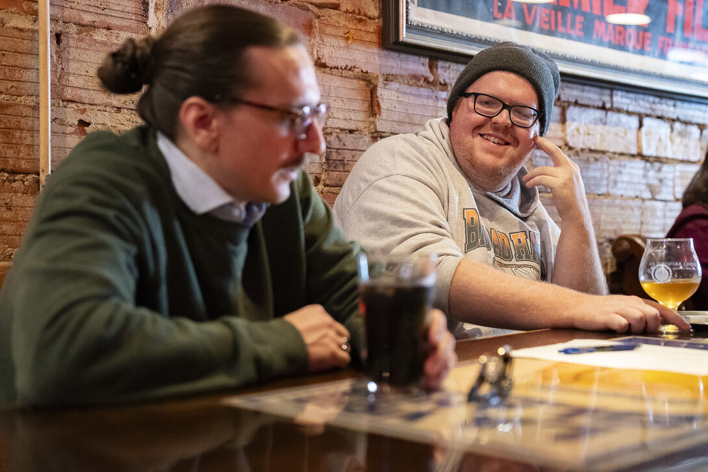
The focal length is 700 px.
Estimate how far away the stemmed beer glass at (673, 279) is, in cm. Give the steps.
Edges: (675, 238), (675, 312)
Physical size parallel to the image plane ≈ 15.4 cm
Apparent size = 312 - 238 = 74 px
Depth = focal length · physical size / apparent size = 700 · 15.4 / 74 = 145.7 cm
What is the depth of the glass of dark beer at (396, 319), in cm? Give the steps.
Edges: (394, 256), (394, 386)
Physical size parallel to the image plane ≈ 14.1 cm
Apparent size = 386 - 256 = 130 px
Depth = focal length · physical size / apparent size = 700 · 14.1 / 130 = 75.9 cm
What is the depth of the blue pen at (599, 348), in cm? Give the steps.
Edges: (558, 351), (640, 346)
Physical size parallel to the image plane ≈ 13.1 cm
Apparent size = √((640 - 558)² + (351 - 346)²) = 82 px
Depth = focal length · physical size / apparent size = 700 · 13.1 / 82 = 111.8 cm
